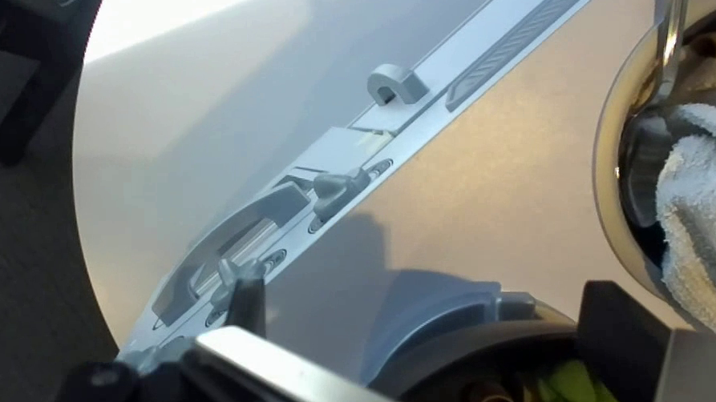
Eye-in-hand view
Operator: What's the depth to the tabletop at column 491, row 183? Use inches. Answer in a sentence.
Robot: The distance between the lens and the tabletop at column 491, row 183 is 10.9 inches.
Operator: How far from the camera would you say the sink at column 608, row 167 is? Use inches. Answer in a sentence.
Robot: The depth of the sink at column 608, row 167 is 11.2 inches.
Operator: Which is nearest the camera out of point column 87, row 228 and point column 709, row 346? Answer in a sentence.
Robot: Between point column 87, row 228 and point column 709, row 346, the lens is nearest to point column 709, row 346.
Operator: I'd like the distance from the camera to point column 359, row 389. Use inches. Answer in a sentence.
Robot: Looking through the camera, point column 359, row 389 is about 3.6 inches away.
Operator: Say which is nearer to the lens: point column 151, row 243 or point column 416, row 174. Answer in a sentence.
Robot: Comparing how far point column 151, row 243 and point column 416, row 174 are from the camera, the nearer is point column 416, row 174.
